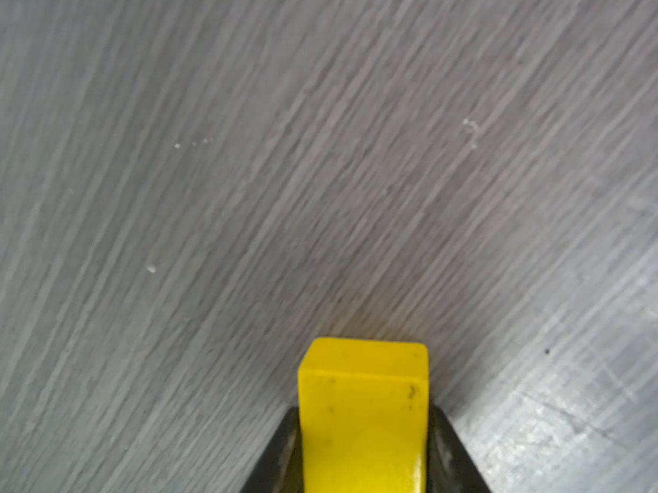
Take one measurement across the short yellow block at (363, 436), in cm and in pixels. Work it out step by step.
Actual span ≈ 2.9 cm
Edge pixels: (302, 436), (426, 436)
Apparent span = 426 - 302 = 124 px
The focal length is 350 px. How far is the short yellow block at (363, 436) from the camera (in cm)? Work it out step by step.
Depth = focal length × actual span / apparent span = 350 × 2.9 / 124 = 8.2 cm
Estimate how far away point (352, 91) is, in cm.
8.5
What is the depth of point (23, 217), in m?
0.108
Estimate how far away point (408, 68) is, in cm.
8.2
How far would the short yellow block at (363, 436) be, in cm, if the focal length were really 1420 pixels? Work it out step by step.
Depth = focal length × actual span / apparent span = 1420 × 2.9 / 124 = 33.2 cm
